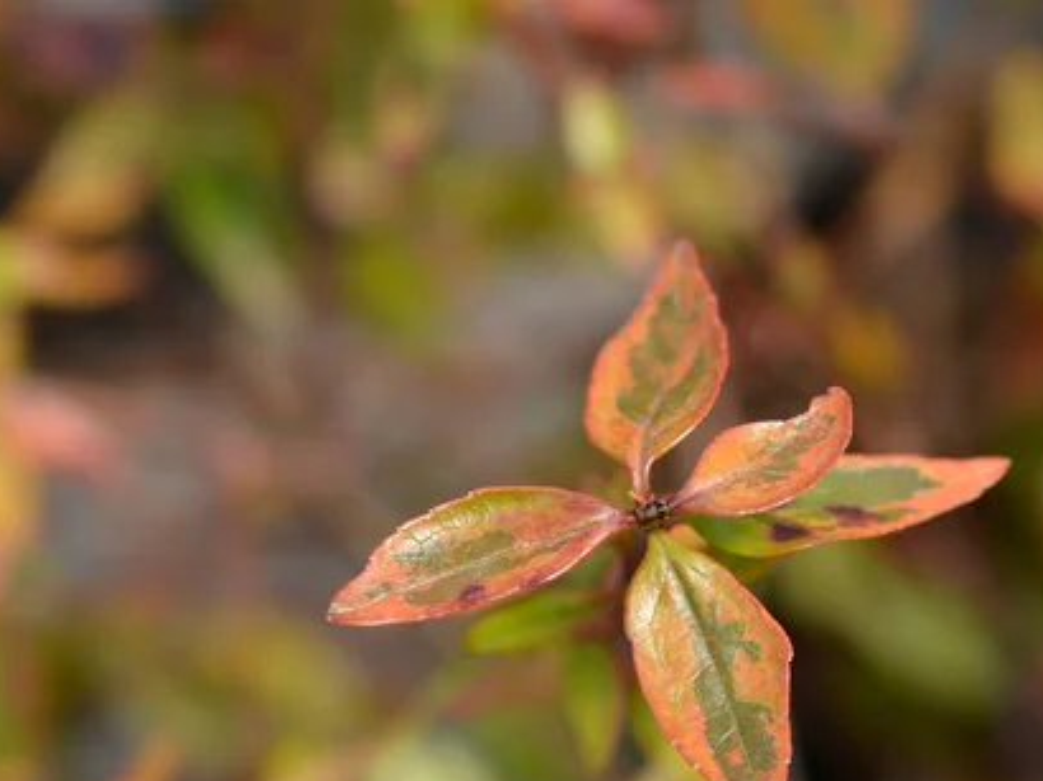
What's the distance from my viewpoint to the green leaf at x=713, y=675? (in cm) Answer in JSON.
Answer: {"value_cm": 20.4}
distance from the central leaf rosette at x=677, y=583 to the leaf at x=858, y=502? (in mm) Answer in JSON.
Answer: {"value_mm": 19}
